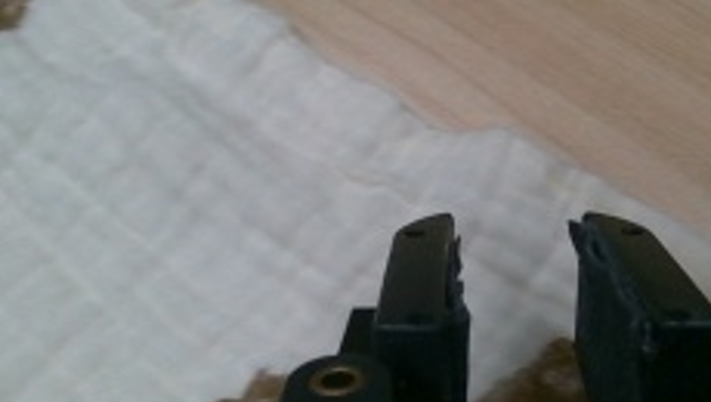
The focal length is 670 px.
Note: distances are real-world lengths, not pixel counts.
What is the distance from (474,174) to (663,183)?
3.9cm

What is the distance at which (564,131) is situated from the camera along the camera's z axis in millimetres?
142

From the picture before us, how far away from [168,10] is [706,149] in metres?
0.138

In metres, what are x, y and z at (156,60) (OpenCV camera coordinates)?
(-0.048, -0.035, 0.177)

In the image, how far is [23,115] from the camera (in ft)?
0.577

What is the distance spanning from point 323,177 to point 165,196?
0.035m

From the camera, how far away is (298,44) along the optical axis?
17.0 centimetres

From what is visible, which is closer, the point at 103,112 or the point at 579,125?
the point at 579,125

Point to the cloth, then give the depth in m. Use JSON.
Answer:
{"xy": [112, 255], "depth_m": 0.150}

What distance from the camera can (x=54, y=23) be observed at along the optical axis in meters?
0.191

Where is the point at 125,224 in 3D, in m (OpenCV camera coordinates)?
(-0.048, 0.005, 0.153)

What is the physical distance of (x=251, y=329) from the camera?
0.134 meters

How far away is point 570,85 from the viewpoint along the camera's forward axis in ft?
0.484

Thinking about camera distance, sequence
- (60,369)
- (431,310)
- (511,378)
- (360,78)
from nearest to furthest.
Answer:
1. (431,310)
2. (511,378)
3. (60,369)
4. (360,78)

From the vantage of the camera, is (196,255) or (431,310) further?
(196,255)

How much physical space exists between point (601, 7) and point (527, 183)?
0.173 ft

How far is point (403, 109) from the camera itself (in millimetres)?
153

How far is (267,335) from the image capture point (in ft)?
0.435
